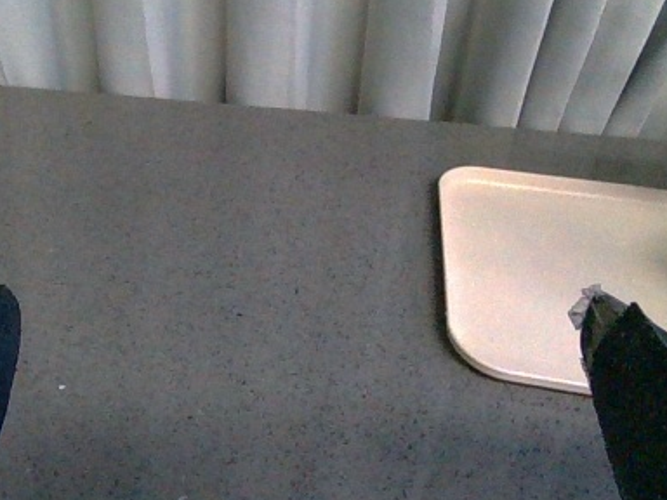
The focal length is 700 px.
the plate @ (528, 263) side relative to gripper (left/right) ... right
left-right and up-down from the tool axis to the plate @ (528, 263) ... right: 0.202 m / down: 0.235 m
